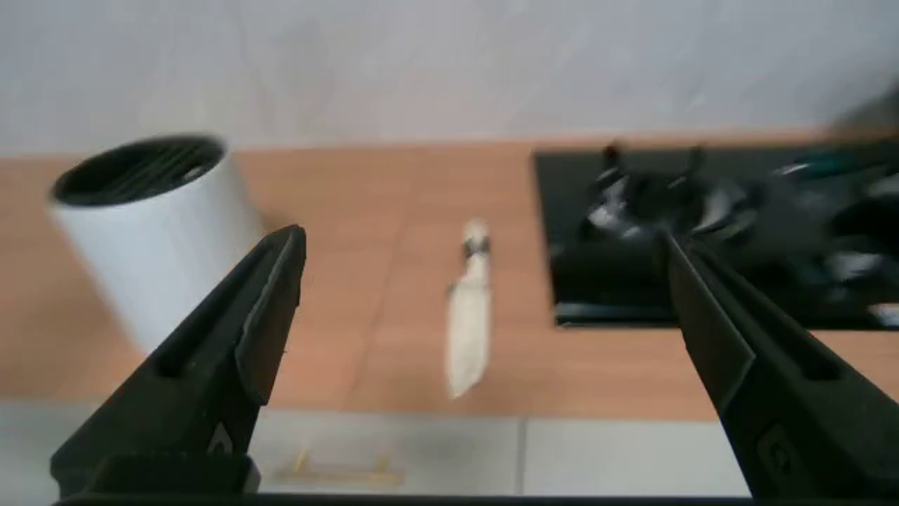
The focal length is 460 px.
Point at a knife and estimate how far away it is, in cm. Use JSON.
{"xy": [468, 309], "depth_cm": 47.9}
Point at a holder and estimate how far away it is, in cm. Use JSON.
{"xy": [162, 232], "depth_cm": 37.4}
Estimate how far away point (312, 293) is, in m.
0.533
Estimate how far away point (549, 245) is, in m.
0.569
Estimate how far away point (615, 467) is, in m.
0.369
